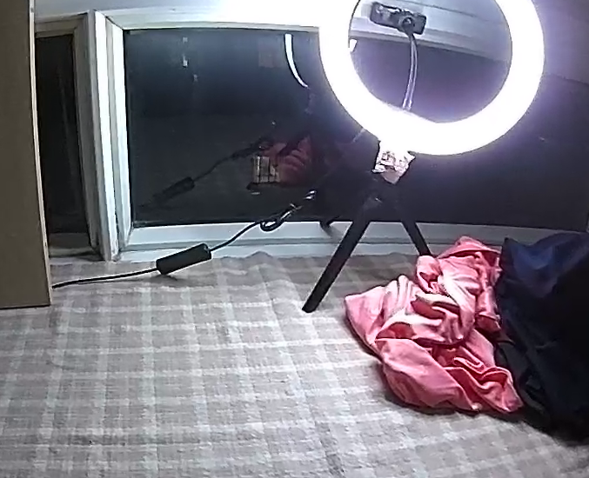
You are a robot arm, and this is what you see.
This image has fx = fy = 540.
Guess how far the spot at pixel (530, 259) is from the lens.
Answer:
About 547 millimeters
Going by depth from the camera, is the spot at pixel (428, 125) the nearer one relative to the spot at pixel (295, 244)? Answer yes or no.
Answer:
Yes
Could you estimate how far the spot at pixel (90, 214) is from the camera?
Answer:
About 669 millimeters
